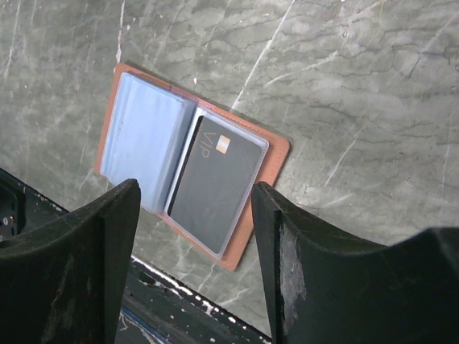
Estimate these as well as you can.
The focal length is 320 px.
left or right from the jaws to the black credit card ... right
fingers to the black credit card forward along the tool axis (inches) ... 1.8
